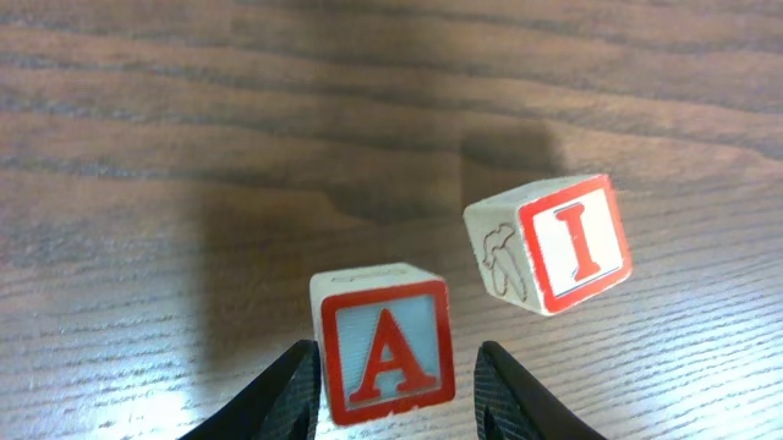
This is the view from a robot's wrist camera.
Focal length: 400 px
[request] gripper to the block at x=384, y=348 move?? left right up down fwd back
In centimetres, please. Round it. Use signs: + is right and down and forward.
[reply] 0, -1, -1
